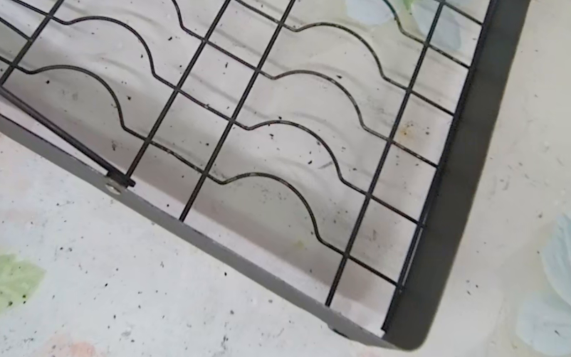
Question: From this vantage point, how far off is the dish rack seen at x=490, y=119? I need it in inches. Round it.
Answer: ~10in.

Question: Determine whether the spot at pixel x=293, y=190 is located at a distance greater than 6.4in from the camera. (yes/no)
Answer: Yes.

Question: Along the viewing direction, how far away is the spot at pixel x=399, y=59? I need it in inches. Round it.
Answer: ~12in.

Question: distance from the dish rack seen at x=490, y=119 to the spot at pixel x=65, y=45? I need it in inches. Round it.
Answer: ~10in.

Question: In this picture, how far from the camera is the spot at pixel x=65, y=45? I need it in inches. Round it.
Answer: ~11in.

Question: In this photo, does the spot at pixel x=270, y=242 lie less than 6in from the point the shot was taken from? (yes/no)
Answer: No.

